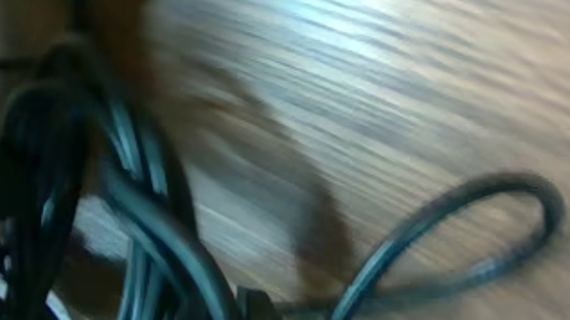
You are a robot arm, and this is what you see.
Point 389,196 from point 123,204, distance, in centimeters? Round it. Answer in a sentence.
The vector from point 389,196 to point 123,204 has a length of 6 cm.

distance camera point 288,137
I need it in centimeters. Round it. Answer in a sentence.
Along the camera's viewing axis, point 288,137 is 13 cm out.

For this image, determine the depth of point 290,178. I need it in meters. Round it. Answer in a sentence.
The depth of point 290,178 is 0.13 m.

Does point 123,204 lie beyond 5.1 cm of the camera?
yes

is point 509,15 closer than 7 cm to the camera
no

